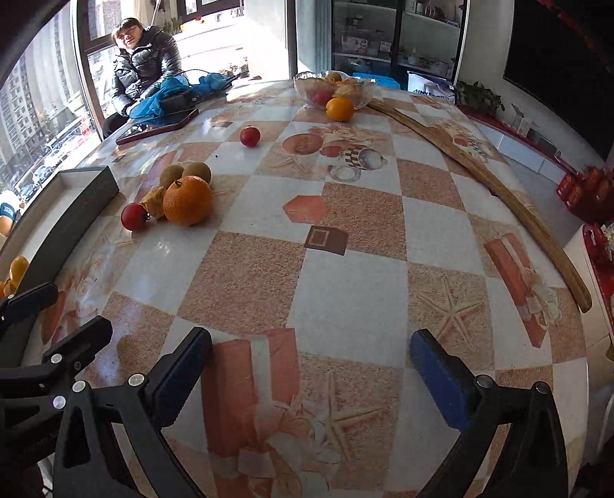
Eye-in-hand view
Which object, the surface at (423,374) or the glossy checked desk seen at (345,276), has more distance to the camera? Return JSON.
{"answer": "glossy checked desk seen at (345,276)"}

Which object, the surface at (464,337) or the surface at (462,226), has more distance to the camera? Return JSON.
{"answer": "surface at (462,226)"}

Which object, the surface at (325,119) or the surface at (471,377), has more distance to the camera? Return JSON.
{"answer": "surface at (325,119)"}

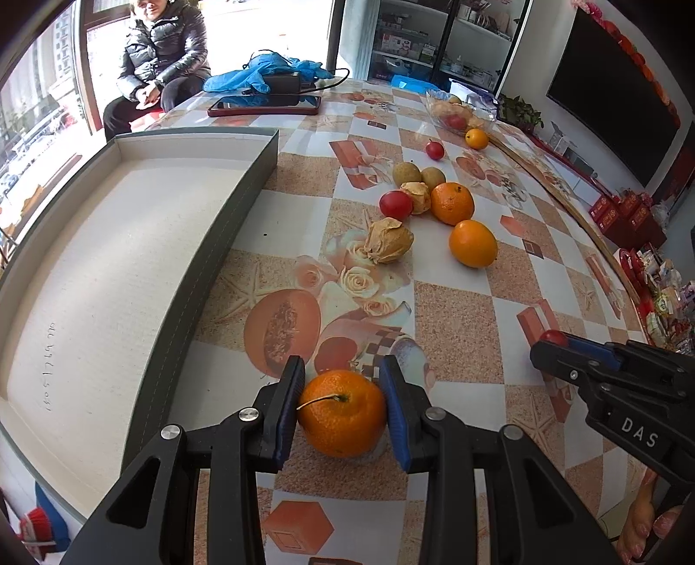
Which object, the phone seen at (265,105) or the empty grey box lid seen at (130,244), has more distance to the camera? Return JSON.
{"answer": "phone"}

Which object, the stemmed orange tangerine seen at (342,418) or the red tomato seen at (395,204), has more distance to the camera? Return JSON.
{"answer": "red tomato"}

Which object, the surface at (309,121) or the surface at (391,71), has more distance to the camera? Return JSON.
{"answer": "surface at (391,71)"}

